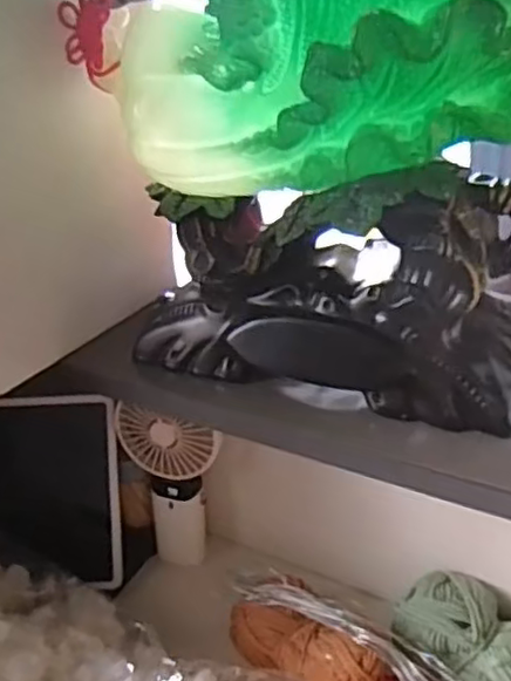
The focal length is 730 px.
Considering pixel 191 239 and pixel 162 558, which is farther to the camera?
pixel 162 558

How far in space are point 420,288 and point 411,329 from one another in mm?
21

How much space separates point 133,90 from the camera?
0.372 meters

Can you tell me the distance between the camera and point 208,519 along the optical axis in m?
0.616

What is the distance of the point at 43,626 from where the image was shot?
460 mm

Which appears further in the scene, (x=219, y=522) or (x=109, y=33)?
(x=219, y=522)

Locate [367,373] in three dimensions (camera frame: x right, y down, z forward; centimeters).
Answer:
(5.8, 1.8, 39.4)

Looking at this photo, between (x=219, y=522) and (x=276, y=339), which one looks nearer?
(x=276, y=339)

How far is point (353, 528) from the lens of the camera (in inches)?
24.64

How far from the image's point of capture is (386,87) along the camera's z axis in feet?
1.051

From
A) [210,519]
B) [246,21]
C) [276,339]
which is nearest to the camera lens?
[246,21]

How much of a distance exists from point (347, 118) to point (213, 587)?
0.420m

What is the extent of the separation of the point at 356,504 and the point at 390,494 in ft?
0.096

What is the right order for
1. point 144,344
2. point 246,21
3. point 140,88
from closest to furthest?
point 246,21 < point 140,88 < point 144,344

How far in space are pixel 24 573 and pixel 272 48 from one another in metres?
0.382

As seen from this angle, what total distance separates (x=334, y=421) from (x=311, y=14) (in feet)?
0.682

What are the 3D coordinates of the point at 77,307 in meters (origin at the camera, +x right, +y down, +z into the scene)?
(-0.116, -0.021, 0.465)

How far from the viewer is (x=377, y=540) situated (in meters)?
0.623

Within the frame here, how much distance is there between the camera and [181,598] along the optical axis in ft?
2.016

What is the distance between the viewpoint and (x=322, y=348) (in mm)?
403

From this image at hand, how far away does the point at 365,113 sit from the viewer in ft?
1.104

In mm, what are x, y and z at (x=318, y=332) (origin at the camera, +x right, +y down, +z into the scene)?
(33, -4, 402)

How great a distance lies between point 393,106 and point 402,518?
38.9 cm
